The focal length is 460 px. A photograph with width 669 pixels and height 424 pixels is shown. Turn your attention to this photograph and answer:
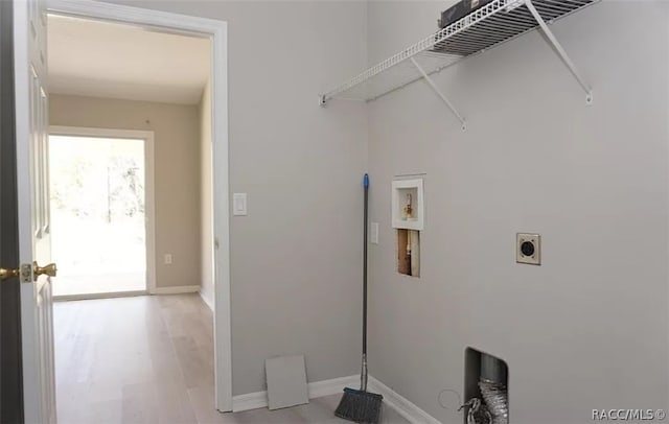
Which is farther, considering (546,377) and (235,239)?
(235,239)

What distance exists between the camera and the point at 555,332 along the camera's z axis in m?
1.54

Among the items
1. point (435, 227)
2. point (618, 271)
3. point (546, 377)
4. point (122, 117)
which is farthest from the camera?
point (122, 117)

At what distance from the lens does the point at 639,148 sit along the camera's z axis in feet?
4.17

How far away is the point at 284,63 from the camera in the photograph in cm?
252

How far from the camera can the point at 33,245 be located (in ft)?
4.39

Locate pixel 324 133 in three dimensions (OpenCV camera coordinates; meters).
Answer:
(-0.06, -0.44, 2.61)

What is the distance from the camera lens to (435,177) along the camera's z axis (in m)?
2.11

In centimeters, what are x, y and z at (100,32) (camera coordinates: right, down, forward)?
(-183, -141, 363)

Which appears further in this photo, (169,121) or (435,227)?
(169,121)

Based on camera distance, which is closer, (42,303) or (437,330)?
(42,303)

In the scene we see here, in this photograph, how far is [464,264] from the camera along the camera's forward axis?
1.94 m

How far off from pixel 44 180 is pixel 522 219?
174 centimetres

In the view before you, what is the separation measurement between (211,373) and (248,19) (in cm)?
217

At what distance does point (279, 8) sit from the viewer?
8.20 ft

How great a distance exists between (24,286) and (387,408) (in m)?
1.82

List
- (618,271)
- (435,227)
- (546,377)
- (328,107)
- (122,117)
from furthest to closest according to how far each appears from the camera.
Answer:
(122,117), (328,107), (435,227), (546,377), (618,271)

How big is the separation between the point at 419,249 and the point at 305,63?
1.20 metres

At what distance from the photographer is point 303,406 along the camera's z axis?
2.49m

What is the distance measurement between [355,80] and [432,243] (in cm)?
86

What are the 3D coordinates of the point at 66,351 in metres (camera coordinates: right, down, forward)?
(-2.00, 1.04, 3.45)

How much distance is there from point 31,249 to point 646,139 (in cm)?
171

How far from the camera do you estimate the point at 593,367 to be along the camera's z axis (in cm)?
142
